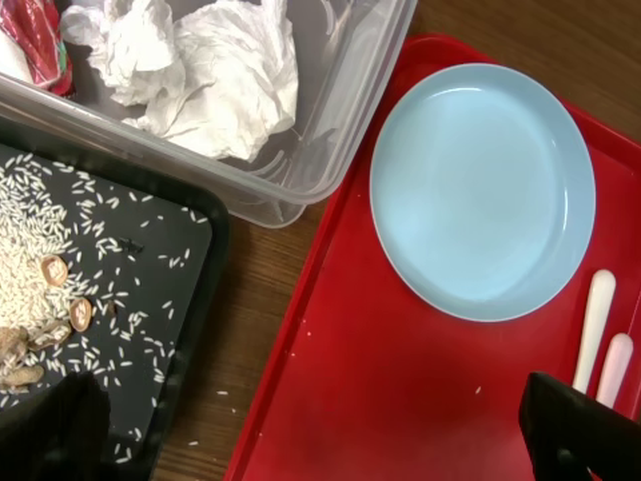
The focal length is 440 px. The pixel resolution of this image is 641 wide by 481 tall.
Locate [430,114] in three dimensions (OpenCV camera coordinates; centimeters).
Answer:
(8.0, -9.2, 31.8)

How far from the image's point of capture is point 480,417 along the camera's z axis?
326mm

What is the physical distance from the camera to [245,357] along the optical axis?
285mm

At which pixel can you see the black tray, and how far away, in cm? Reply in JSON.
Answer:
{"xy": [174, 269], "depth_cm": 27.3}

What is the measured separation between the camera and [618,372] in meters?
0.349

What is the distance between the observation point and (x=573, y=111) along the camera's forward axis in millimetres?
341

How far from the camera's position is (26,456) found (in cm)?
7.0

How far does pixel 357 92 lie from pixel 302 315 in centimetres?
15.2

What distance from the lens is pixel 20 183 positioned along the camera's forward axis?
252 millimetres

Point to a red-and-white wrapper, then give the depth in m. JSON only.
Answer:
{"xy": [27, 34], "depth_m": 0.243}

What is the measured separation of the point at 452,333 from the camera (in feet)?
1.057

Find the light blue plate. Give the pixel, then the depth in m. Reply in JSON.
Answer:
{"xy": [484, 190], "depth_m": 0.329}

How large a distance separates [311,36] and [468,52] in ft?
0.379

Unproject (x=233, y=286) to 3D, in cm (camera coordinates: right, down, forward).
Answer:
(-5.8, 3.0, 28.4)

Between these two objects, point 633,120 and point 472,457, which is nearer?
point 472,457

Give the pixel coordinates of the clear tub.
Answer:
(327, 127)

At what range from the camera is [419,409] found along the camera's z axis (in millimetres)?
314

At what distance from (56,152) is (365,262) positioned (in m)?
0.206

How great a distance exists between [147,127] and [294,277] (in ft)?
0.432

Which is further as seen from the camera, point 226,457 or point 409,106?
point 409,106

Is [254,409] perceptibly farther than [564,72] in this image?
No
